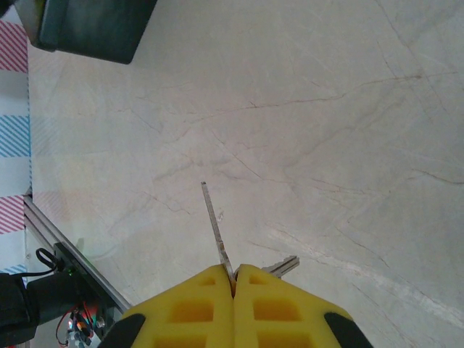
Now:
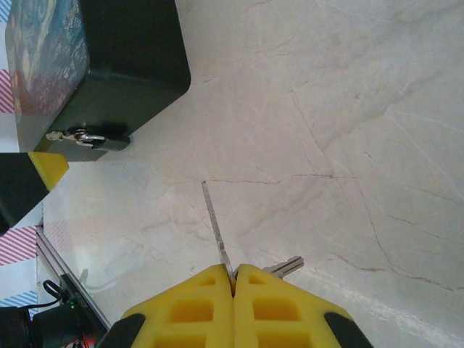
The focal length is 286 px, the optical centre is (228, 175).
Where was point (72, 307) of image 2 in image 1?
[70, 274]
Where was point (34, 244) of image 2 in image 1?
[22, 215]
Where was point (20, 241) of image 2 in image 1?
[6, 210]
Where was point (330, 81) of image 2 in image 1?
out of view
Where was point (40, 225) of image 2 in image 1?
[29, 195]
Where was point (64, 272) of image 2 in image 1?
[58, 241]
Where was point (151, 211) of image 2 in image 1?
[167, 156]
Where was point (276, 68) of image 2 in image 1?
out of view
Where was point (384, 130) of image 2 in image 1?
out of view
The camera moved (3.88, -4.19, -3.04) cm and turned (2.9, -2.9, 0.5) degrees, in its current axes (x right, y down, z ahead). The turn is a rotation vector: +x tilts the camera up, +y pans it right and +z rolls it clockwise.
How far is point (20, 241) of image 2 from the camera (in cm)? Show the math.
In image 1: (6, 210)
Lens distortion: small
Without the rotation = (6, 210) rotated by (-2.9, 2.9, -0.5) degrees = (27, 225)
Disparity in y = 225 − 241 = -16 px
Pixels from centre = 225 − 175 = 50 px
Depth = (focal length × move down − pixels from centre × move ahead) / disparity = (286 × (-4.19) − 50 × (-3.04)) / (-16) = (-1198.34 − (-152)) / (-16) = -1046.34 / (-16) = 65.4 cm
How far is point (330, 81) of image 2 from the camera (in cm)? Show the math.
In image 1: out of view, so can't triangulate
Depth by eye ≈ 15.9 cm
